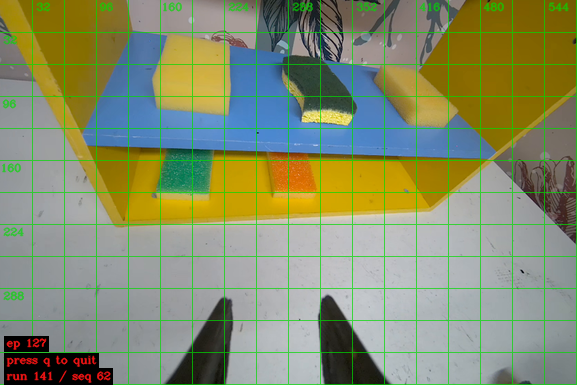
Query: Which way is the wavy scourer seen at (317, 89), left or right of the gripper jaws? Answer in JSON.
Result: {"answer": "right"}
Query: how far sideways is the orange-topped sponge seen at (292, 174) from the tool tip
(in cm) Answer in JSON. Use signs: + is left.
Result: {"left_cm": -3.3}
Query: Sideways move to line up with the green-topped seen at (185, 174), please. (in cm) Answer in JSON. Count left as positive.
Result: {"left_cm": 12.1}
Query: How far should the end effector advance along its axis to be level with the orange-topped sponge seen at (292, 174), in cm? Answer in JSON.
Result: {"answer_cm": 26.9}
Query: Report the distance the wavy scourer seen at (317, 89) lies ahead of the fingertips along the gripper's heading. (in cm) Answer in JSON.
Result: {"answer_cm": 21.8}
